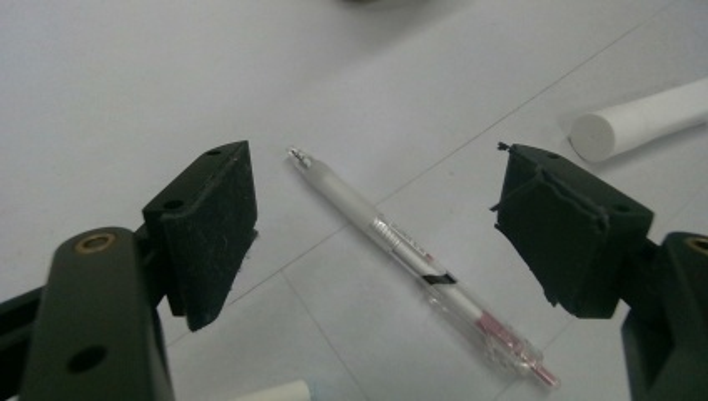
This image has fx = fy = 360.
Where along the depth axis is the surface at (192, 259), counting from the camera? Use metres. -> Roughly 0.075 metres.
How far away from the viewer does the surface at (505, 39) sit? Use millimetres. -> Roughly 220 millimetres.
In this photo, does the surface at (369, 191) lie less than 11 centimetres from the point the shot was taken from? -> No.
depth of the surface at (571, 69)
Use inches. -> Roughly 8.5 inches.
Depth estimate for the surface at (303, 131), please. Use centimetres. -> Roughly 18.3 centimetres.
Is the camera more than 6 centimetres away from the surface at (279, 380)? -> Yes.
